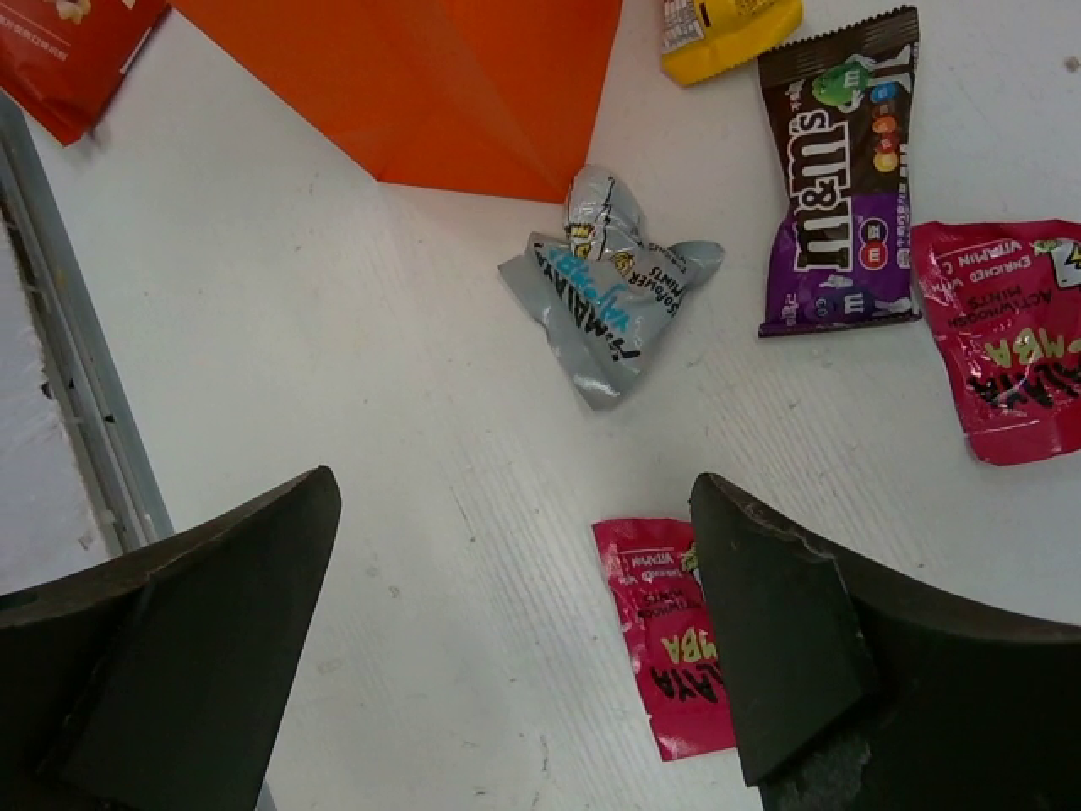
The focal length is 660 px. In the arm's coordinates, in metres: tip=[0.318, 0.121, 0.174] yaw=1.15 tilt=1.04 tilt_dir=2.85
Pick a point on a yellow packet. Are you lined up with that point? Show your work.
Yellow packet: at (711, 34)
Going straight down, the gripper lands at: (605, 500)
Offset right in the image ≈ 0.053 m
Offset up in the image ≈ 0.203 m
Image right, in the arm's axes = (cos(yaw), sin(yaw)) = (cos(1.15), sin(1.15)) = (0.408, 0.913)
Image up, in the arm's axes = (-sin(yaw), cos(yaw)) = (-0.913, 0.408)
Move = offset right × image right + offset up × image up = 0.053 × (0.408, 0.913) + 0.203 × (-0.913, 0.408) = (-0.164, 0.131) m
New position = tip + move = (0.318, 0.121) + (-0.164, 0.131) = (0.154, 0.252) m
Length of the move = √((-0.164)² + 0.131²) = 0.210 m
Lined up (within 0.02 m)? 0.210 ≥ 0.02, so no
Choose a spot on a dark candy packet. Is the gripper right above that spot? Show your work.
Dark candy packet: at (835, 88)
Going straight down, the gripper lands at: (605, 500)
Offset right in the image ≈ 0.102 m
Offset up in the image ≈ 0.171 m
Image right, in the arm's axes = (cos(yaw), sin(yaw)) = (cos(1.15), sin(1.15)) = (0.408, 0.913)
Image up, in the arm's axes = (-sin(yaw), cos(yaw)) = (-0.913, 0.408)
Move = offset right × image right + offset up × image up = 0.102 × (0.408, 0.913) + 0.171 × (-0.913, 0.408) = (-0.115, 0.163) m
New position = tip + move = (0.318, 0.121) + (-0.115, 0.163) = (0.203, 0.284) m
Length of the move = √((-0.115)² + 0.163²) = 0.199 m
Lined up (within 0.02 m)? 0.199 ≥ 0.02, so no
